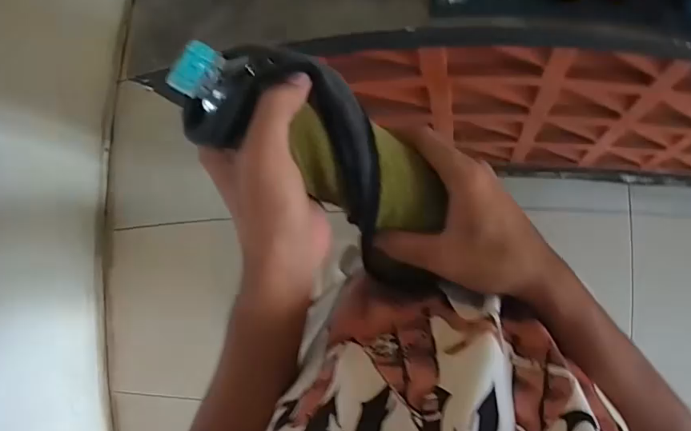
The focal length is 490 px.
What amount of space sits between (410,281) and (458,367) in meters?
0.11

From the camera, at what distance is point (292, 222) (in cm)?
28.5

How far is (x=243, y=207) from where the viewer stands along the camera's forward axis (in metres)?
0.28

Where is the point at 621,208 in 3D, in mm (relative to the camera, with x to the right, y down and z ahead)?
(840, -57, 1345)

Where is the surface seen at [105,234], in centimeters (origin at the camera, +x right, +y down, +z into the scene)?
(-92.1, 3.8, 173.5)

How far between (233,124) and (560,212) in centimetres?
142.6

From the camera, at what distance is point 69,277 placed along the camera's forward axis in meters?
1.30

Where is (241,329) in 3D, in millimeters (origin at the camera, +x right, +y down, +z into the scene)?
(-69, 73, 310)

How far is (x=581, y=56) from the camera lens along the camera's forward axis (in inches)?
26.47

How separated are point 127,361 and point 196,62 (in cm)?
166.8

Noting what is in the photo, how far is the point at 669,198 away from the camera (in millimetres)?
1351

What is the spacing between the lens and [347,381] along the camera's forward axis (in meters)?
0.26

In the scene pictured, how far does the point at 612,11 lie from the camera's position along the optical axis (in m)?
0.53

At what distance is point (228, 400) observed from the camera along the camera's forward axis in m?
0.32

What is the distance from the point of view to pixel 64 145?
4.233 ft
